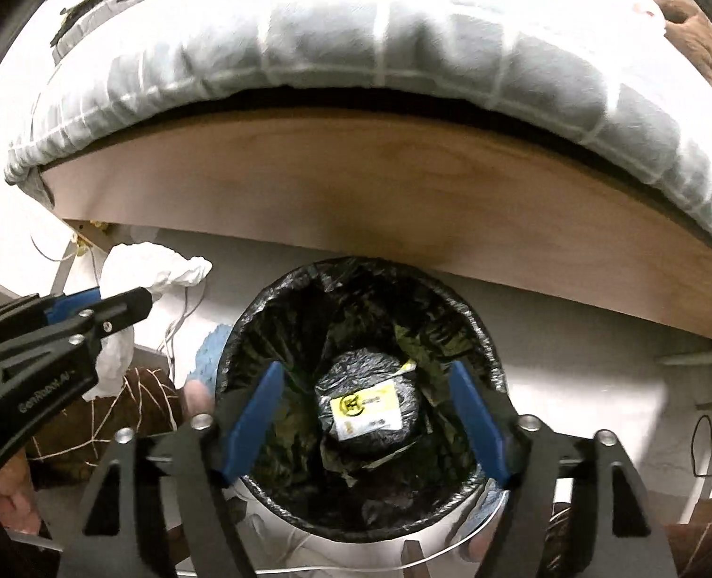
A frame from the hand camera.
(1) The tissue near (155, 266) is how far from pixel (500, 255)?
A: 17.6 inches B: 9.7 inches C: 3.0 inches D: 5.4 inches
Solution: B: 9.7 inches
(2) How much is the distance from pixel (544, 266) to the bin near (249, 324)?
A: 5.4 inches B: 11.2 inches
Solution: B: 11.2 inches
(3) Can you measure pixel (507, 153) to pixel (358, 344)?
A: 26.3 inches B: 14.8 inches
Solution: B: 14.8 inches
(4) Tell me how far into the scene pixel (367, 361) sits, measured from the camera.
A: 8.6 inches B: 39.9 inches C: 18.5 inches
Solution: C: 18.5 inches
